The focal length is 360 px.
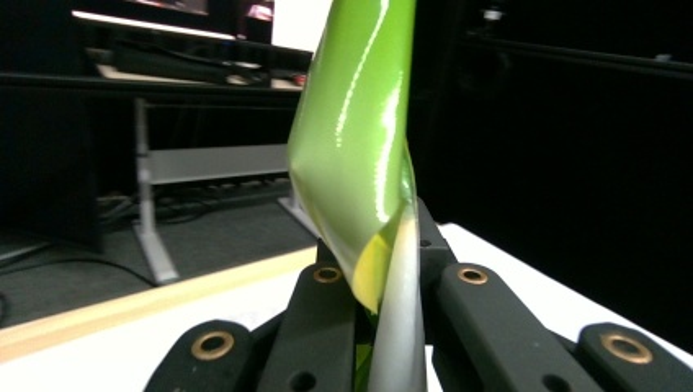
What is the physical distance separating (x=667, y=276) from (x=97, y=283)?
6.178 feet

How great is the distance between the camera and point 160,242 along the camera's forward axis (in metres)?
1.564

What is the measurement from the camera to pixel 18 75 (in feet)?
2.458

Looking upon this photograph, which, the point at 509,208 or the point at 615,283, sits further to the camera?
the point at 509,208

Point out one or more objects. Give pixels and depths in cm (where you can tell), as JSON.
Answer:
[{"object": "green-and-white packet", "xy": [360, 147]}, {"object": "grey metal stand", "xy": [195, 164], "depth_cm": 162.6}]

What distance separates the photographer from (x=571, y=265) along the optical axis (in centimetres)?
126.4

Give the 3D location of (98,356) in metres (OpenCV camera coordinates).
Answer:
(-0.202, 0.131, 0.287)

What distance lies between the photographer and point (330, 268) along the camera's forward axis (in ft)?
0.269

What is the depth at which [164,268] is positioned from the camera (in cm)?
134.8

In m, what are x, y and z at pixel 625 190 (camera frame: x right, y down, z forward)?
(0.874, -0.019, 1.104)

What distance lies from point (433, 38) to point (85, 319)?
144.1 cm

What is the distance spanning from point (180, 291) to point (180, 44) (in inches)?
50.42

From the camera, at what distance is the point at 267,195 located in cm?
214.6

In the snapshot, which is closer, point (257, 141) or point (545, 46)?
point (545, 46)

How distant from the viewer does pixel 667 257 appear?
3.424 ft

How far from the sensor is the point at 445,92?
147.2 cm

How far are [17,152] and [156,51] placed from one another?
0.603 metres

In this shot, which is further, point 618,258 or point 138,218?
point 138,218
